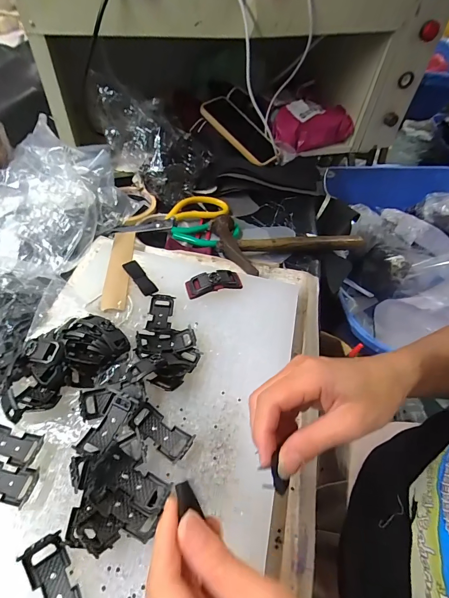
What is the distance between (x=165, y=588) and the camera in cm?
15.2

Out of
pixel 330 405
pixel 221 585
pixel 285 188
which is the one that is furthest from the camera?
pixel 285 188

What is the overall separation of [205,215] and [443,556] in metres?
0.47

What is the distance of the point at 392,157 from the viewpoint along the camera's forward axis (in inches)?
82.33

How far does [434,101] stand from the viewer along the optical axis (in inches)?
45.66

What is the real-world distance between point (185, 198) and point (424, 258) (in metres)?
0.55

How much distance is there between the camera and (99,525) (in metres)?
0.24

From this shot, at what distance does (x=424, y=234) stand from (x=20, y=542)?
0.83 m

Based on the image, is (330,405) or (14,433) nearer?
(330,405)

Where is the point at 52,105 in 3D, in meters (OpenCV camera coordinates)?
(-0.259, -0.291, 0.505)

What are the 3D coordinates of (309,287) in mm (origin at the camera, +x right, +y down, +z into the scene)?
(113, -15, 449)

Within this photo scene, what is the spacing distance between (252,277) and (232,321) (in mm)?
72

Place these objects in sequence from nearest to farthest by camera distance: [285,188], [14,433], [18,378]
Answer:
[14,433]
[18,378]
[285,188]

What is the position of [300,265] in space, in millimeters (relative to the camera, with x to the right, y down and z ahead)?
(115, -51, 508)

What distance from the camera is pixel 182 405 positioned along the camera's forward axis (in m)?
0.31

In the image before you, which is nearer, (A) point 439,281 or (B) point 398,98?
(B) point 398,98

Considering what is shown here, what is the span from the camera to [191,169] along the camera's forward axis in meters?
0.57

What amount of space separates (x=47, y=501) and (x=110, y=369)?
110 mm

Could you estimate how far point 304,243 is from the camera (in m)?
0.50

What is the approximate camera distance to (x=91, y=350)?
0.32 m

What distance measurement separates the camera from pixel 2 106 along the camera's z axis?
2.169 feet

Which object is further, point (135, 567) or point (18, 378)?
point (18, 378)

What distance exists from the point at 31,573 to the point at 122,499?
6.8 cm
